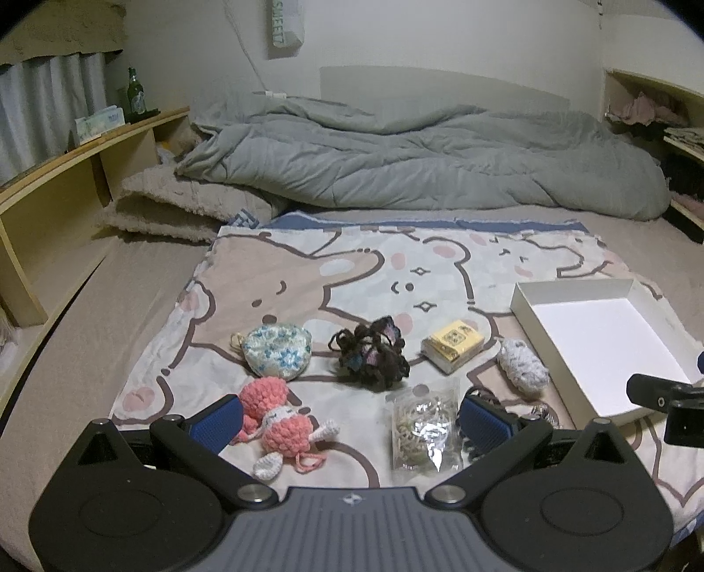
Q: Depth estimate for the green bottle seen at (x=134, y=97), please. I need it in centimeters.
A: It's about 86.9cm away.
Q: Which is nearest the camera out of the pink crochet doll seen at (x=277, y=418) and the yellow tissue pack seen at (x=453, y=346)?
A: The pink crochet doll is in front.
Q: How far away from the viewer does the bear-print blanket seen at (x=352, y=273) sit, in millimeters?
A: It's 591mm away.
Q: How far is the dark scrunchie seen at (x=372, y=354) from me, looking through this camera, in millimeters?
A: The camera is 390mm from the dark scrunchie seen at (x=372, y=354).
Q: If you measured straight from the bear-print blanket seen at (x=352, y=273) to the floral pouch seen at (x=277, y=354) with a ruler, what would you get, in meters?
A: 0.241m
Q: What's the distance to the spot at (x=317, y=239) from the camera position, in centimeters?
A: Maybe 67.7cm.
